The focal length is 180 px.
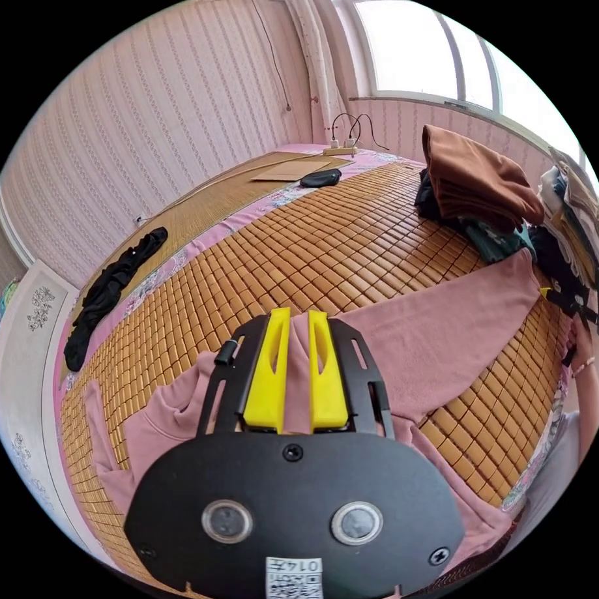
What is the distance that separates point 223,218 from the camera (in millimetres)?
628

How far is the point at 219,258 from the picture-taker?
0.462 m

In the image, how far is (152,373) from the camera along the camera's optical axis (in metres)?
0.294

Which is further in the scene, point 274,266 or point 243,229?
point 243,229

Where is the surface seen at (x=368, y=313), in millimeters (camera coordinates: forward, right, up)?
(275, 109, -22)

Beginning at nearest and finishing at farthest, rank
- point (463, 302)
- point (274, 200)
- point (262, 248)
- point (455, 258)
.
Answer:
point (463, 302)
point (455, 258)
point (262, 248)
point (274, 200)

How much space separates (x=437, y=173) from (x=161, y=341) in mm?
694

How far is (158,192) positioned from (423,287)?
1.751 metres

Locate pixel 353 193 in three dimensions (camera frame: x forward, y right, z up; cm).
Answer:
(52.6, 17.4, 34.3)

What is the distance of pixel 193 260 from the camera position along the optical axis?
0.496 m

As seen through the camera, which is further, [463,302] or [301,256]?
[301,256]

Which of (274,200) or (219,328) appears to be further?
(274,200)

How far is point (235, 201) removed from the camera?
27.79 inches

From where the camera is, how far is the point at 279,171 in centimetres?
83.4

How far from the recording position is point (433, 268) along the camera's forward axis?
30.7 cm

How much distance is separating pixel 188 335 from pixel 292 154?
136.0 centimetres

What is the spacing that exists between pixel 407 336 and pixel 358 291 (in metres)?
0.115

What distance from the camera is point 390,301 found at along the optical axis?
0.279 metres

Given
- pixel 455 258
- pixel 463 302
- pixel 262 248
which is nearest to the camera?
pixel 463 302

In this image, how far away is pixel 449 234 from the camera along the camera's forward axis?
348 mm

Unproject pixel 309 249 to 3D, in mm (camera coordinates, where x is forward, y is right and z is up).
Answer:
(403, 23, 113)

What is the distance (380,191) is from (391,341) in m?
0.511

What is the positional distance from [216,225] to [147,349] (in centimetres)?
47.6
